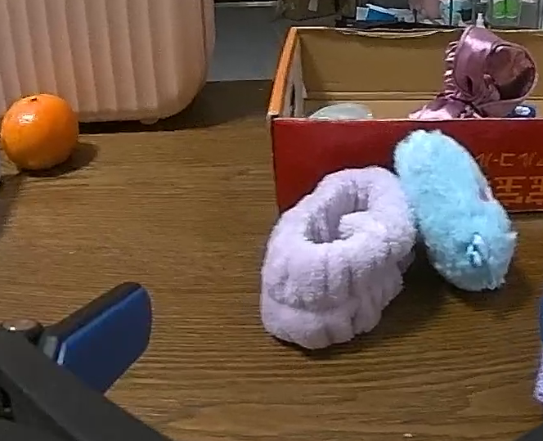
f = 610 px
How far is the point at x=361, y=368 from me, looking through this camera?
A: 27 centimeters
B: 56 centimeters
A
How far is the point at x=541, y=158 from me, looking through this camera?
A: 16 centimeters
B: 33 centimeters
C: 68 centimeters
B
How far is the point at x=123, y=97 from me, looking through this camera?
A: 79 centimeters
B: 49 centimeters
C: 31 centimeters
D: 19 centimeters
B
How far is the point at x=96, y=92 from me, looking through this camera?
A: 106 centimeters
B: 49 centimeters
B
